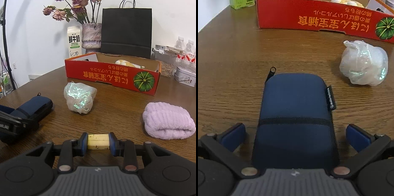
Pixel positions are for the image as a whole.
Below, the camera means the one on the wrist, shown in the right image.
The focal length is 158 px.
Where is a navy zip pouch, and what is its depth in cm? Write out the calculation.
Position in the image: (297, 102)
Opposite edges: (258, 121), (332, 121)
Apparent size = 332 - 258 = 74 px
True size ≈ 6.7 cm
Depth = focal length × true size / apparent size = 158 × 6.7 / 74 = 14.3 cm
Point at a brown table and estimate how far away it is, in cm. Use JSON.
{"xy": [212, 77], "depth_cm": 21.1}
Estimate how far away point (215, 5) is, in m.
0.58
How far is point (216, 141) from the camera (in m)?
0.08
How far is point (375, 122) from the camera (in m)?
0.17
